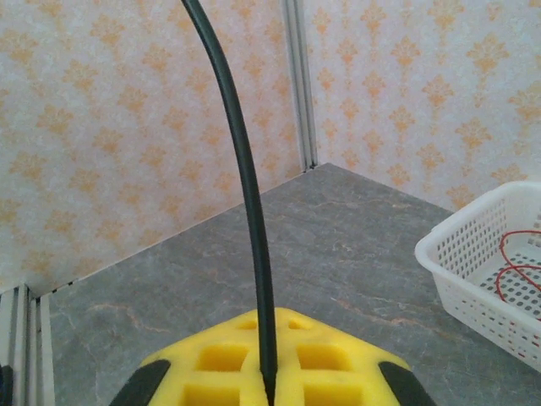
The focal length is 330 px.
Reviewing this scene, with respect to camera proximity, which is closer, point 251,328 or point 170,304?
point 251,328

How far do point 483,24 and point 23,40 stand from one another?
70.8 cm

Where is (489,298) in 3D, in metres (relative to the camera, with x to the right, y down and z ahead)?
(0.221, 0.100, 0.336)

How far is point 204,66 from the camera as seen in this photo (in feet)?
2.311

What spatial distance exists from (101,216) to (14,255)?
16.5 centimetres

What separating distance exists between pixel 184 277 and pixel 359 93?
52.3 cm

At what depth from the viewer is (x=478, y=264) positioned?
0.480 meters

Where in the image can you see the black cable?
[243,161]

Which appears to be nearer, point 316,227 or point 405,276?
point 405,276

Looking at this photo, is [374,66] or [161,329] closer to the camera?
[161,329]

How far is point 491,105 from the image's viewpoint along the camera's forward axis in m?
0.506

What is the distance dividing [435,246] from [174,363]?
43.0 cm

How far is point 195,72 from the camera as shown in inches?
27.50

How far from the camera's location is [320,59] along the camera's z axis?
77.4cm

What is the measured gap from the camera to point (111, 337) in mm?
508

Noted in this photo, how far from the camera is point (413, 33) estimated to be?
0.562 m

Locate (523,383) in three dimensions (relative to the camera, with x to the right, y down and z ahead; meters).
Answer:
(0.275, 0.201, 0.361)

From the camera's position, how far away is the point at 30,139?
579mm
